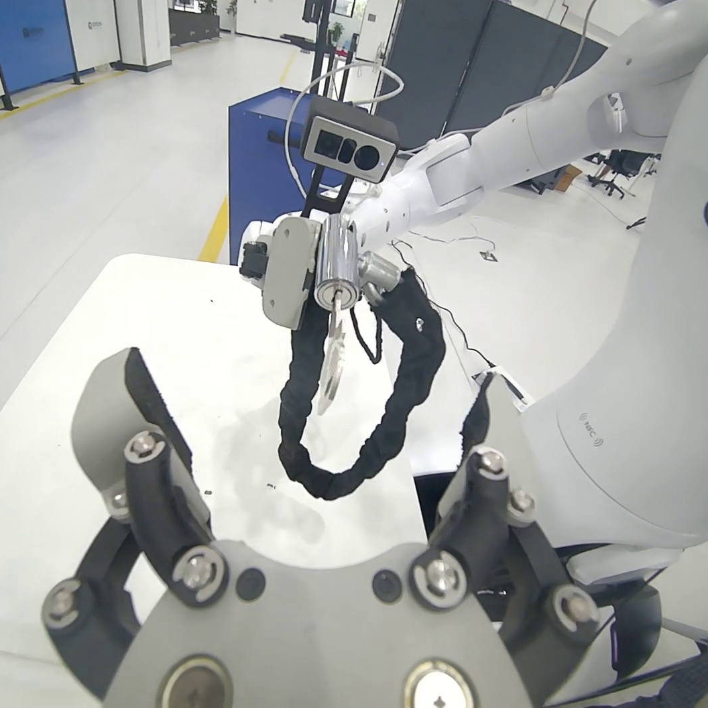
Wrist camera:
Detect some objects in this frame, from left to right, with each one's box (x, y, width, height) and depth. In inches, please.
- dark grey partition panel: [168, 8, 52, 38], 192.9 in
- blue metal cabinet: [229, 88, 115, 176], 42.3 in
- dark grey partition panel: [376, 0, 117, 148], 110.2 in
- dark grey partition panel: [446, 2, 160, 129], 108.3 in
- cardboard box: [554, 164, 28, 28], 156.9 in
- black office chair: [589, 150, 62, 49], 162.0 in

